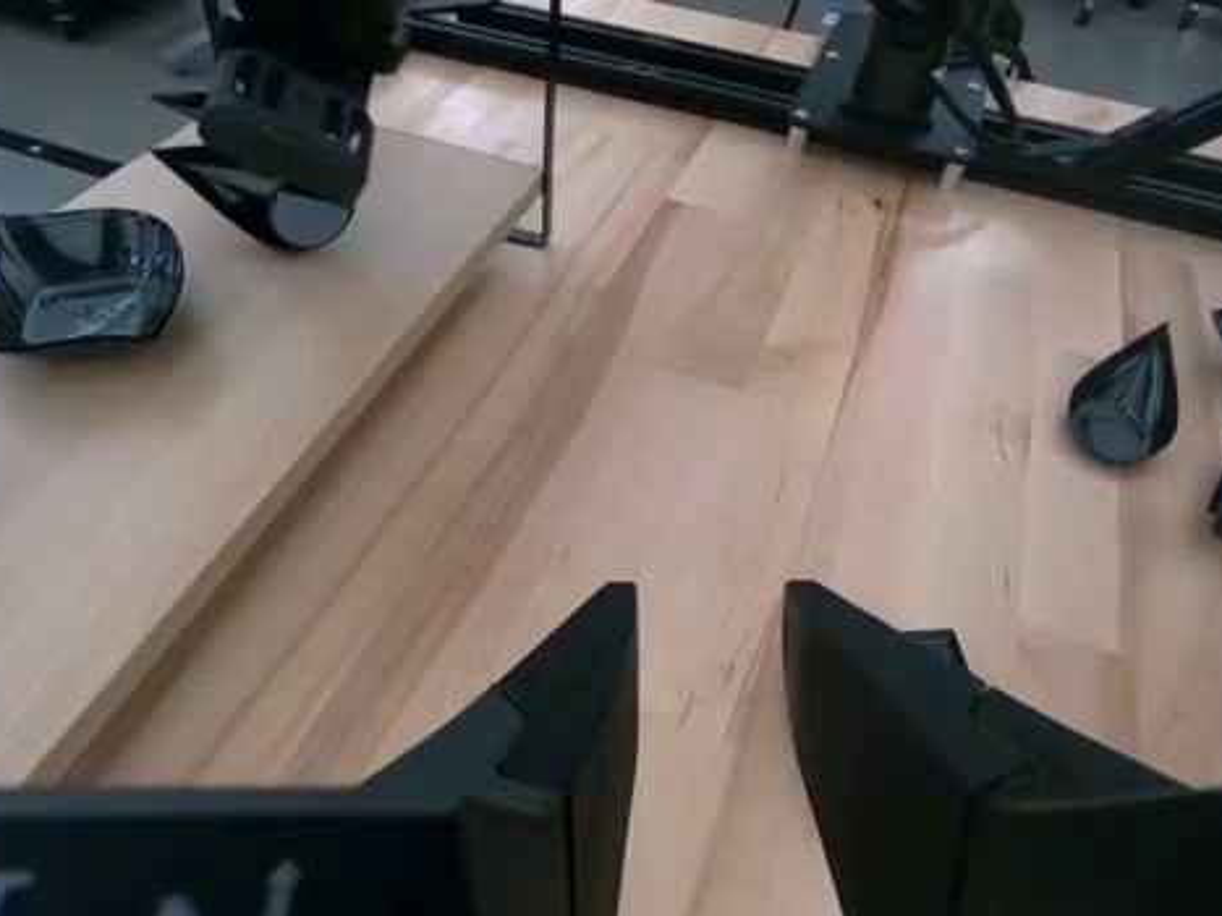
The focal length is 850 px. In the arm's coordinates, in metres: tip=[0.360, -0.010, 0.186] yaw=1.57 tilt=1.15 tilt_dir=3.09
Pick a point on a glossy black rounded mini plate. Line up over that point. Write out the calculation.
Glossy black rounded mini plate: pixel (61, 278)
Where the gripper would land: below the picture
Gap right in the picture ~ -0.231 m
Gap up in the picture ~ 0.229 m
Picture right, in the arm's axes = (cos(yaw), sin(yaw)) = (cos(1.57), sin(1.57)) = (0.001, 1.000)
Picture up, in the arm's axes = (-sin(yaw), cos(yaw)) = (-1.000, 0.001)
Move = gap right * picture right + gap up * picture up = -0.231 * (0.001, 1.000) + 0.229 * (-1.000, 0.001) = (-0.229, -0.231) m
Target = tip + move = (0.360, -0.010) + (-0.229, -0.231) = (0.131, -0.241) m
Distance to move = sqrt((-0.229)**2 + (-0.231)**2) = 0.325 m
Lined up before the move (within 0.02 m)? 0.325 >= 0.02, so no
